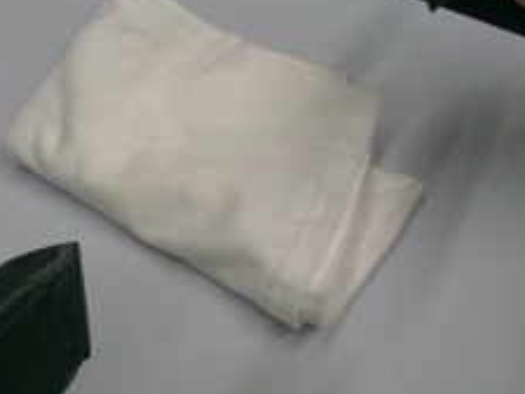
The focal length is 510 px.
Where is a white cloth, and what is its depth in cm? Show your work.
Pixel: (193, 130)
Edge pixels: (64, 53), (391, 243)
Size in pixels = √((391 − 64)² + (243 − 53)²) = 378 px
True size ≈ 19.9 cm
Distance = focal length × true size ÷ size in pixels = 510 × 19.9 ÷ 378 = 26.8 cm
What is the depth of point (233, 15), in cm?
39.2
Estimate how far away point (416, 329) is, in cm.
24.1
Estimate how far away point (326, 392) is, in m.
0.215
